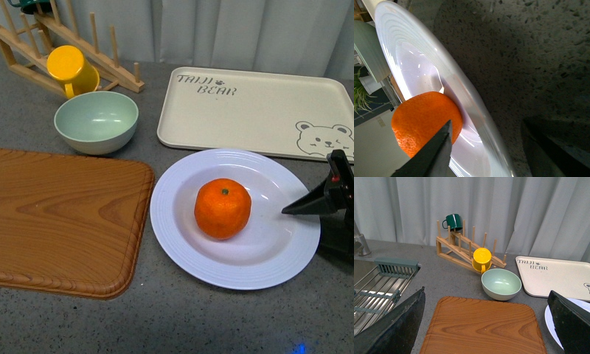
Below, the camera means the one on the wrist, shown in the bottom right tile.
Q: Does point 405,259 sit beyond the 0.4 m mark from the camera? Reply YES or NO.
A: YES
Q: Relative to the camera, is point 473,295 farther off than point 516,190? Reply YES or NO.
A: NO
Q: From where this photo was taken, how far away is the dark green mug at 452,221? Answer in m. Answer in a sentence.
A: The z-distance from the camera to the dark green mug at 452,221 is 0.702 m.
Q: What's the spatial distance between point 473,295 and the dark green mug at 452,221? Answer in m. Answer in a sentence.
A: A straight line from point 473,295 to the dark green mug at 452,221 would be 0.379 m long.
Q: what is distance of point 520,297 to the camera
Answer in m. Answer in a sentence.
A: Along the camera's viewing axis, point 520,297 is 0.529 m out.
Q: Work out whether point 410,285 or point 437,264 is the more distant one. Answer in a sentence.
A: Of point 410,285 and point 437,264, the one sitting further away is point 437,264.
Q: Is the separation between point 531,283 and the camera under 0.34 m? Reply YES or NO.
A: NO
